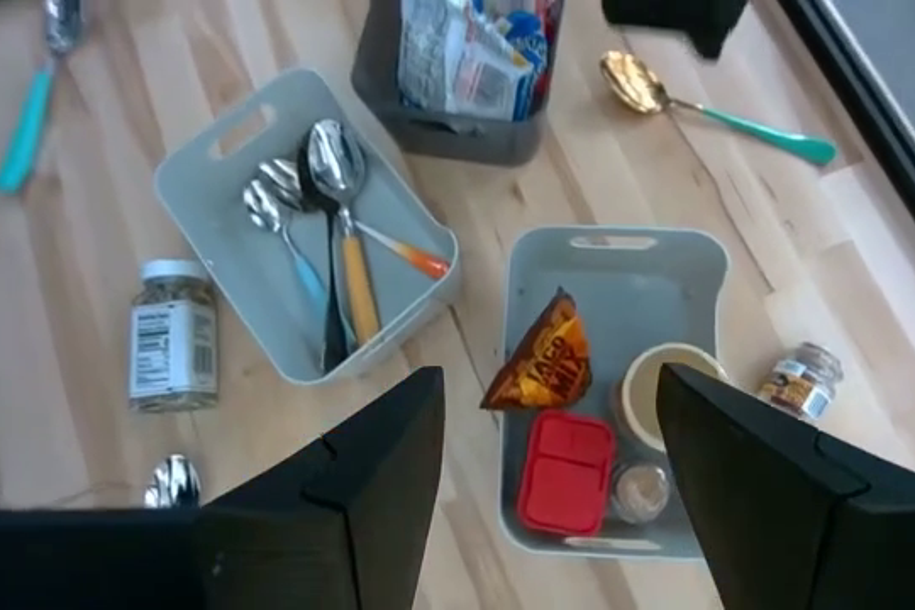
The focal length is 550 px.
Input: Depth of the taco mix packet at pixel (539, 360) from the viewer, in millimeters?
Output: Close to 333 mm.
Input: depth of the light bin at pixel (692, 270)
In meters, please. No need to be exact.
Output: That's 0.38 m.
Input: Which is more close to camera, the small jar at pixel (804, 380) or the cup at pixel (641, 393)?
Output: The cup sits closer.
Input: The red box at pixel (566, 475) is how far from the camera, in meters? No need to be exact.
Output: Roughly 0.31 m.
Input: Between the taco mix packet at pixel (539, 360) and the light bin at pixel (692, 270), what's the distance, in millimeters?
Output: The distance is about 132 mm.
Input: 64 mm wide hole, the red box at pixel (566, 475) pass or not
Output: yes
